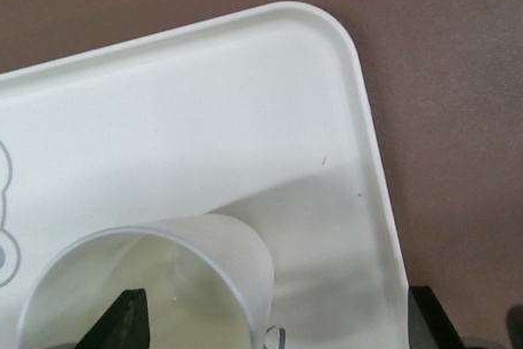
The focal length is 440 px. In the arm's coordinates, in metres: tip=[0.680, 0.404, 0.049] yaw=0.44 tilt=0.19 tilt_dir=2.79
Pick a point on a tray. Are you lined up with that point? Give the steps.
Tray: at (224, 121)
Where the gripper would land: (277, 294)
Gap right in the picture: about -0.034 m
Gap up in the picture: about 0.067 m
Picture right, in the arm's axes = (cos(yaw), sin(yaw)) = (cos(0.44), sin(0.44)) = (0.905, 0.426)
Picture up, in the arm's axes = (-sin(yaw), cos(yaw)) = (-0.426, 0.905)
Move = gap right * picture right + gap up * picture up = -0.034 * (0.905, 0.426) + 0.067 * (-0.426, 0.905) = (-0.059, 0.046) m
Target = tip + move = (0.680, 0.404) + (-0.059, 0.046) = (0.621, 0.450) m
Distance to move = sqrt((-0.059)^2 + 0.046^2) = 0.075 m
Lined up (within 0.02 m)? 0.075 >= 0.02, so no
